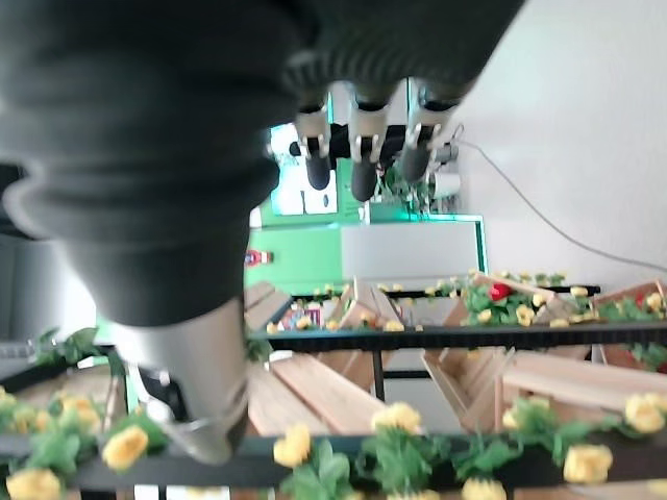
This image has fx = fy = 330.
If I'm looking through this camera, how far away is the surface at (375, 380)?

roughly 747 mm

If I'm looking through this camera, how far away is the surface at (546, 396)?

roughly 501 mm

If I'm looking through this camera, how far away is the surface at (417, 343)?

roughly 716 mm

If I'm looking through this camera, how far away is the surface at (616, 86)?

roughly 1224 mm

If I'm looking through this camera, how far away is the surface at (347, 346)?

roughly 723 mm

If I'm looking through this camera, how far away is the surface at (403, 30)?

roughly 63 mm

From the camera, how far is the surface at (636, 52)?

roughly 1126 mm

